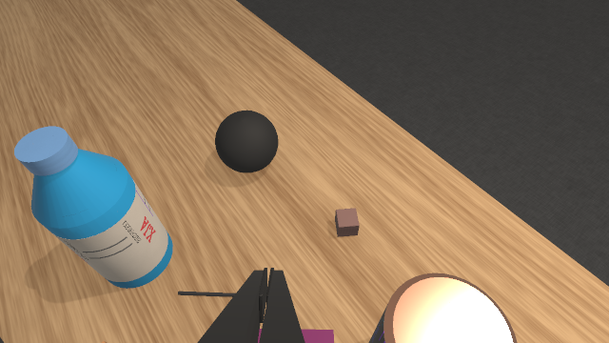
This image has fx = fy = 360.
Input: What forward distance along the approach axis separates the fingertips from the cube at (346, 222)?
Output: 20.9 cm
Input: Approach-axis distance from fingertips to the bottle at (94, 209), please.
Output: 12.2 cm
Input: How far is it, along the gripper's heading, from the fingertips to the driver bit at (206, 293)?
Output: 17.4 cm
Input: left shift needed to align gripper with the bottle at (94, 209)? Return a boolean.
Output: True
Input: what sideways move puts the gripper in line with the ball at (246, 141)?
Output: Left by 4.2 cm
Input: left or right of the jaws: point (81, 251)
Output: Left
